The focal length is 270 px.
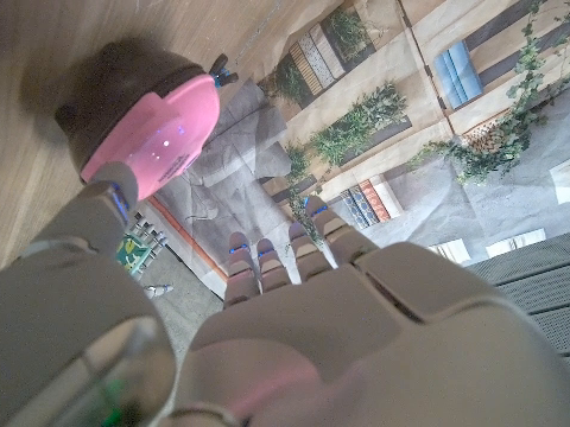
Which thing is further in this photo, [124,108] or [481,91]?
[481,91]

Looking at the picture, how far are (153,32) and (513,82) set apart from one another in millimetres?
729

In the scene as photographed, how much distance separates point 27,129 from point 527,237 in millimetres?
1024

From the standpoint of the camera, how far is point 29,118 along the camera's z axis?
0.15m

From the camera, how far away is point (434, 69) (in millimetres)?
621

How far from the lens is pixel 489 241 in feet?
2.59

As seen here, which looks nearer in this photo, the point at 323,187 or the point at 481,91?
the point at 481,91

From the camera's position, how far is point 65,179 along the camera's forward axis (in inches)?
10.40

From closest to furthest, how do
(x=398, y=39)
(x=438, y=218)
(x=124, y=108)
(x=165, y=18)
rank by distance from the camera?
(x=124, y=108) < (x=165, y=18) < (x=398, y=39) < (x=438, y=218)

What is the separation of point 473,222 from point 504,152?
18.7 cm

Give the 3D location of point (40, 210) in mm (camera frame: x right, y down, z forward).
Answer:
(-263, -3, 272)

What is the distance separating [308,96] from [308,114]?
4.1 centimetres

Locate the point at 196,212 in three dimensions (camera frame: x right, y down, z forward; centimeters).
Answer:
(-35.3, -0.1, 103.5)

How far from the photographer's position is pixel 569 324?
49.29 inches

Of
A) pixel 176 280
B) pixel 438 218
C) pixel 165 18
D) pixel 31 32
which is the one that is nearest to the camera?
pixel 31 32

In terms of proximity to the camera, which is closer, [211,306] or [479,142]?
[479,142]

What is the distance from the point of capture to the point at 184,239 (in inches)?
44.50

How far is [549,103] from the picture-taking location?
61.3 cm

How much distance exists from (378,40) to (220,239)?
31.18 inches

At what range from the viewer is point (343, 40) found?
638mm

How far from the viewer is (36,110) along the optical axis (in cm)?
15.3

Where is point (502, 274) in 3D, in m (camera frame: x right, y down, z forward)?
(1.144, 0.299, 1.464)
